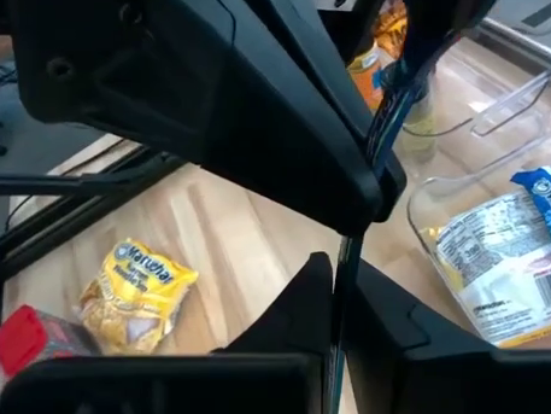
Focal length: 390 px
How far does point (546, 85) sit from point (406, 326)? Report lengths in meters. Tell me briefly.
~0.34 m
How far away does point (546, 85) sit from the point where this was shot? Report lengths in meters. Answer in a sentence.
That's 0.31 m.
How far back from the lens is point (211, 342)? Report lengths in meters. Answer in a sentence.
The camera is 0.40 m from point (211, 342).
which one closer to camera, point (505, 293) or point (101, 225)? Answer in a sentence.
Point (505, 293) is closer to the camera.
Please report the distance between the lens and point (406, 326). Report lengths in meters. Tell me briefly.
0.07 m.
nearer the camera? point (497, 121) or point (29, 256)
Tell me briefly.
Point (497, 121), by the look of it.
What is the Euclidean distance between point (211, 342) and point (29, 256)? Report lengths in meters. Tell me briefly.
About 0.34 m, straight-line.
